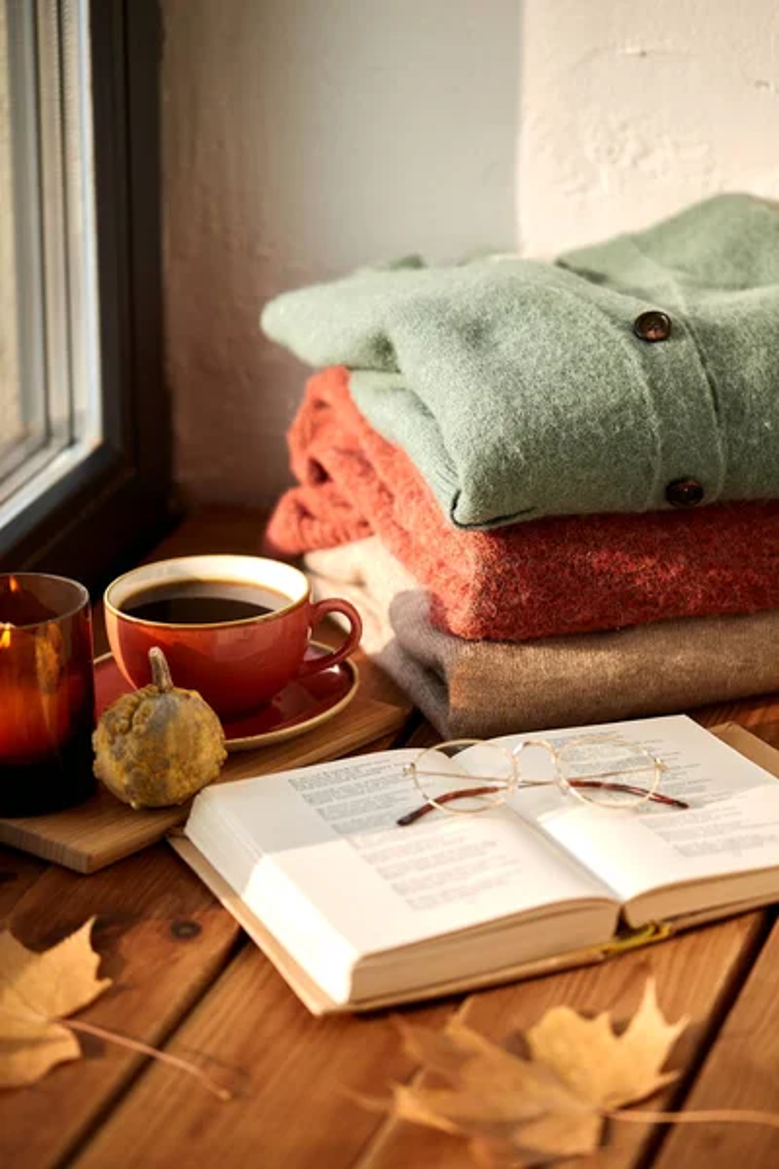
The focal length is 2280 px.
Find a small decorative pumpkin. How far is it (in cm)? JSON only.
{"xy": [158, 743], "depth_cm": 113.4}
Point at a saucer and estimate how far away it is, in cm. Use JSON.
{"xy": [273, 714], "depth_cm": 125.1}
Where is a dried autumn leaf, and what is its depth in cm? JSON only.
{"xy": [538, 1082], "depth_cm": 98.8}
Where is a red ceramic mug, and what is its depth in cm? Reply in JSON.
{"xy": [222, 643], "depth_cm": 119.5}
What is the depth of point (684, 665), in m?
1.281
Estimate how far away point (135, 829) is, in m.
1.145
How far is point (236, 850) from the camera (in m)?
1.107
